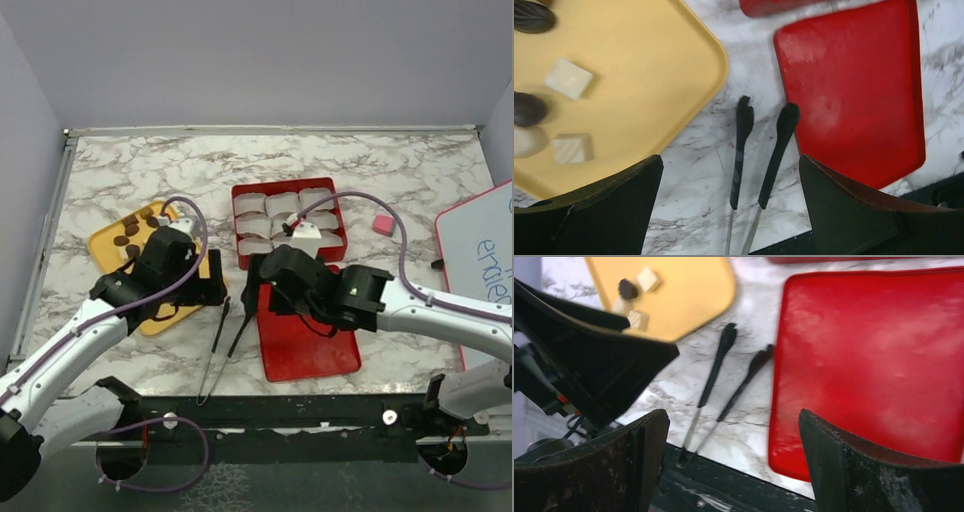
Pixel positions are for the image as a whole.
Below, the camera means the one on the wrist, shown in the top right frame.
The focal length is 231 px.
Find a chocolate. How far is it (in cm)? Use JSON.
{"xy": [569, 78], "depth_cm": 19.1}
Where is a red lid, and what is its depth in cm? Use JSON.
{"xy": [859, 90], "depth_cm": 30.0}
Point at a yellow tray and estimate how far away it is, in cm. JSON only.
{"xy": [646, 58], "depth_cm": 22.0}
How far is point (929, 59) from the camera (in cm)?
32.8
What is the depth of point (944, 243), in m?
0.05
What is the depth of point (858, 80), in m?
0.30
